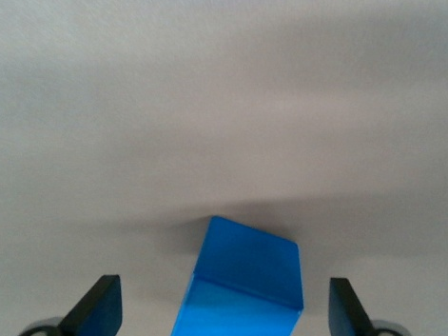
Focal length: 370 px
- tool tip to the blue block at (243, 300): 2 cm
